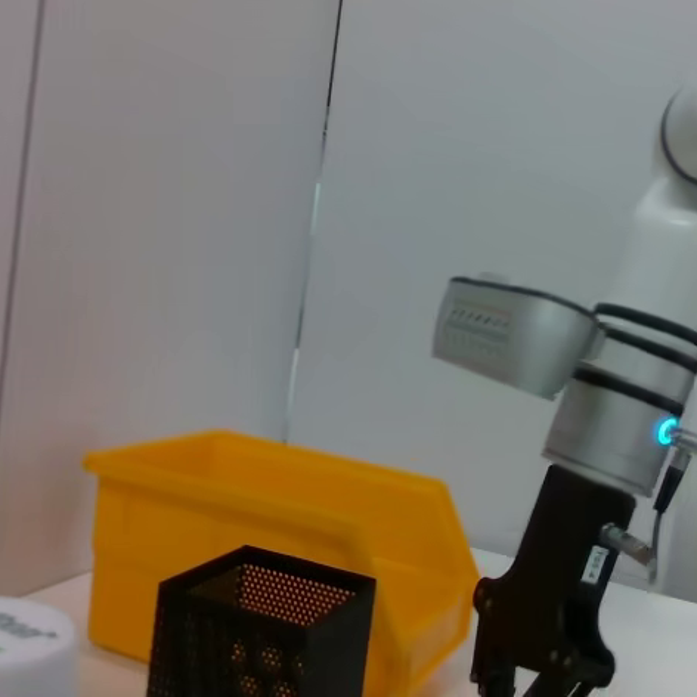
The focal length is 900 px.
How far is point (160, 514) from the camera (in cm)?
51.6
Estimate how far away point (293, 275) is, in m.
0.935
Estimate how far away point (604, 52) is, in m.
0.876
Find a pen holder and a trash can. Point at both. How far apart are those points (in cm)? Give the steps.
Pen holder: pixel (263, 628), depth ≈ 35.4 cm
Trash can: pixel (278, 527), depth ≈ 48.8 cm
Offset across the image ≈ 1.7 cm
Depth offset = 48.8 − 35.4 = 13.4 cm
Total distance = √(offset across the image² + depth offset²) = √(1.7² + 13.4²) = 13.5 cm
